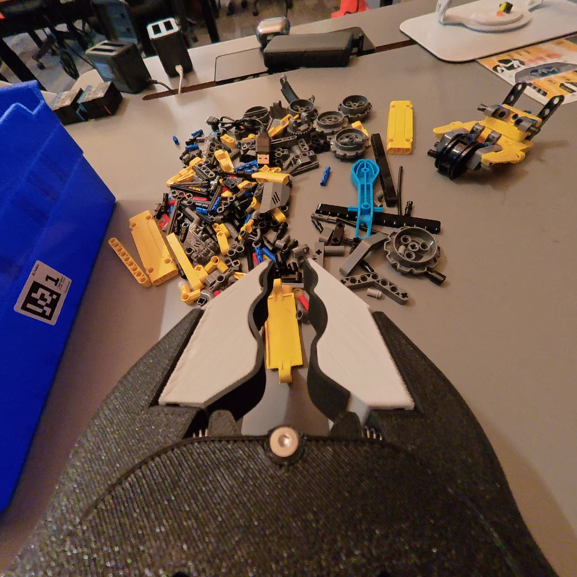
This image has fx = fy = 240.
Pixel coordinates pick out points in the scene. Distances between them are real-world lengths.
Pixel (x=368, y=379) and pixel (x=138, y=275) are 211 mm apart.
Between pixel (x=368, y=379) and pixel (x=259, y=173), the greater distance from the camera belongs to pixel (x=259, y=173).
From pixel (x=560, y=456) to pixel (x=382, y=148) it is 264 mm.
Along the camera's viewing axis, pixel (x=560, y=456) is 125 mm out.
